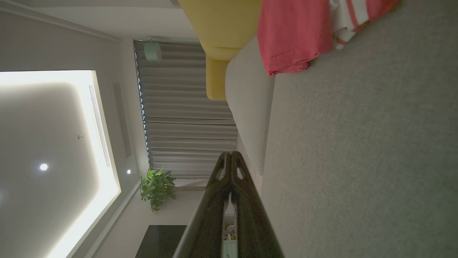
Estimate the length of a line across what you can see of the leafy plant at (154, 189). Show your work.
Real span ≈ 70.6 cm
Edge pixels: (141, 199), (172, 177)
Span in the image = √((172 − 141)² + (199 − 177)²) = 38 px
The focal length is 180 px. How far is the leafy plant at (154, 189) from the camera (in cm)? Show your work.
Depth = focal length × real span / span in the image = 180 × 70.6 / 38 = 334.4 cm
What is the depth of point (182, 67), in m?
3.346
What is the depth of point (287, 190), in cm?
26.7
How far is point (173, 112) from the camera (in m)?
3.665
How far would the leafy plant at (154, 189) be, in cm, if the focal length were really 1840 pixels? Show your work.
Depth = focal length × real span / span in the image = 1840 × 70.6 / 38 = 3418.5 cm
